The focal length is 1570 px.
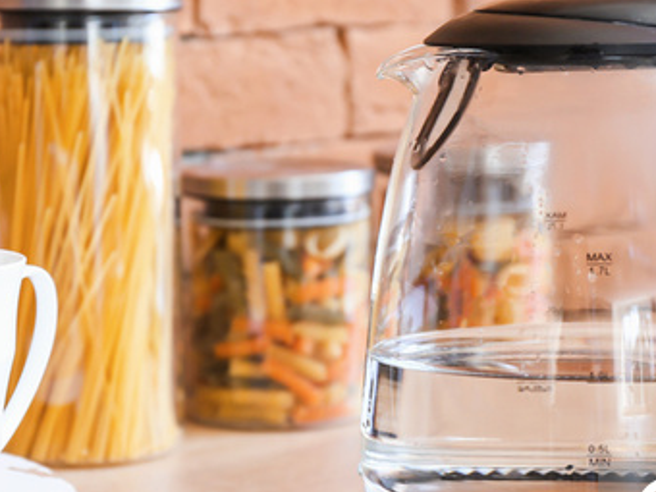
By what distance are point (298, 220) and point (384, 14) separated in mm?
317

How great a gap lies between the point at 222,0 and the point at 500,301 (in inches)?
22.5

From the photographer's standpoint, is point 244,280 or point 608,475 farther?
point 244,280

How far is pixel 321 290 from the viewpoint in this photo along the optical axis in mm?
1037

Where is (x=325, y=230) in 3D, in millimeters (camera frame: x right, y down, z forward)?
(-2, -10, 1044)

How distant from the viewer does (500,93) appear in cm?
67

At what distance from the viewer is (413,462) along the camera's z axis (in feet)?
2.23

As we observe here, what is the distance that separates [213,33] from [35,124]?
292mm

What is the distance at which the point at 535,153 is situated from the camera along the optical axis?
670 mm

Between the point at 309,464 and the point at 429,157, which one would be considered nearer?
the point at 429,157

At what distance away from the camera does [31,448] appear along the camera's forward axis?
3.11ft

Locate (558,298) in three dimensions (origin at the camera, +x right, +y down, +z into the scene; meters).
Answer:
(0.10, 0.02, 0.65)

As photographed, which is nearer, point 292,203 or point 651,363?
point 651,363

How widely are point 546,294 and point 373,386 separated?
0.31 ft

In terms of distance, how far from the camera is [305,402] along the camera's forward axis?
3.43ft

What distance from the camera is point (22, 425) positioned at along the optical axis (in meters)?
0.94

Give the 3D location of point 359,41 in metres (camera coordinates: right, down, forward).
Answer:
(0.03, -0.17, 1.28)

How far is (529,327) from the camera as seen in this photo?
665 millimetres

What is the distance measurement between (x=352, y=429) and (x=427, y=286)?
378 mm

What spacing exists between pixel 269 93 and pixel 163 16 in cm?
27

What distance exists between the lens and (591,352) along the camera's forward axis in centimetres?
64
